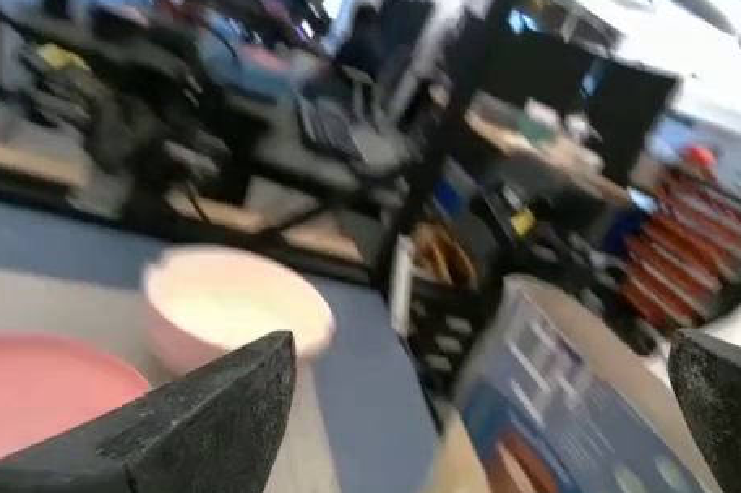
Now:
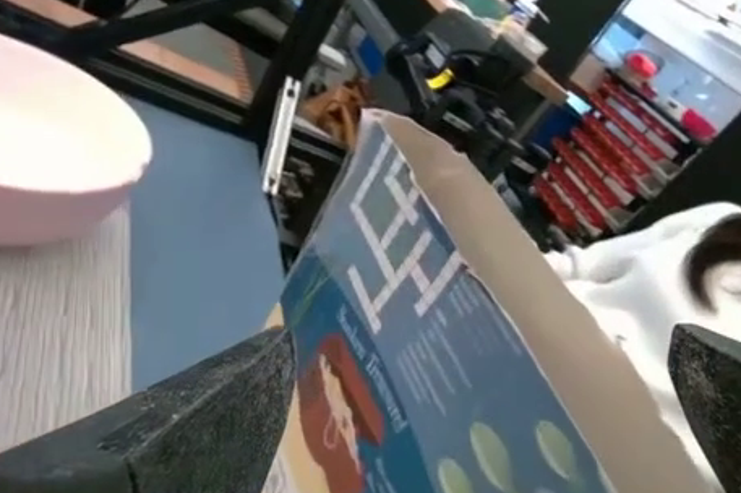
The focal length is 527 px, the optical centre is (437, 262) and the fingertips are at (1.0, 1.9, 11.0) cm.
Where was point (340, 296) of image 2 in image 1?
[509, 405]
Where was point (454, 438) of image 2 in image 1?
[607, 484]
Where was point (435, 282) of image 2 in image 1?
[577, 387]
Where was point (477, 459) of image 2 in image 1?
[623, 492]
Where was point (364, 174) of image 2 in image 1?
[511, 321]
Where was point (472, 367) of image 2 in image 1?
[612, 438]
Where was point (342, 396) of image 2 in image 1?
[523, 472]
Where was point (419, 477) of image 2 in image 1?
out of view
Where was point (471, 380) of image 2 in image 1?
[613, 446]
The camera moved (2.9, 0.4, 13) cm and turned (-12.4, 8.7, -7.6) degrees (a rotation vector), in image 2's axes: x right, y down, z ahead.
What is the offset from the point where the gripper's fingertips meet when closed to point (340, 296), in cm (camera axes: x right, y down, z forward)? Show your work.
Match in image 1: (509, 405)
Lens distortion: small
With the camera's turn undone = (509, 405) rotated by (12.4, -8.7, 7.6) degrees = (416, 290)
Shift in x = 416 - 340 = 76 px
Pixels from centre = 416 - 437 = -21 px
Depth = (focal length * move right - pixels from centre * move ahead) / shift = (527 * 2.9 - (-21) * 13) / 76 = (1528.3 - (-273)) / 76 = 1801.3 / 76 = 23.7 cm
Right of the camera = (x - centre x) * depth / focal length = (340 - 437) * 23.7 / 527 = -4.4 cm
Down from the camera = (y - centre y) * depth / focal length = (296 - 262) * 23.7 / 527 = 1.5 cm
Offset = (right, down, depth) - fingertips = (-4.4, 1.5, 23.7) - (1.0, 1.9, 11.0) = (-5.4, -0.4, 12.7) cm
Would closing now pinch that exact spot? no
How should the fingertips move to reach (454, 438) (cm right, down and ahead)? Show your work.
Match in image 1: (607, 484)
Lens distortion: small
With the camera's turn undone = (607, 484) rotated by (12.4, -8.7, 7.6) degrees = (494, 368)
Shift in y = 368 - 438 = -70 px
Pixels from centre = 368 - 262 = 106 px
Depth = (focal length * move down - pixels from centre * move ahead) / shift = (527 * 0.4 - 106 * 13) / (-70) = (210.8 - 1378) / (-70) = -1167.2 / (-70) = 16.7 cm
Right of the camera = (x - centre x) * depth / focal length = (454 - 437) * 16.7 / 527 = 0.5 cm
Down from the camera = (y - centre y) * depth / focal length = (438 - 262) * 16.7 / 527 = 5.6 cm
Offset = (right, down, depth) - fingertips = (0.5, 5.6, 16.7) - (1.0, 1.9, 11.0) = (-0.5, 3.7, 5.7) cm
Would closing now pinch that exact spot? no
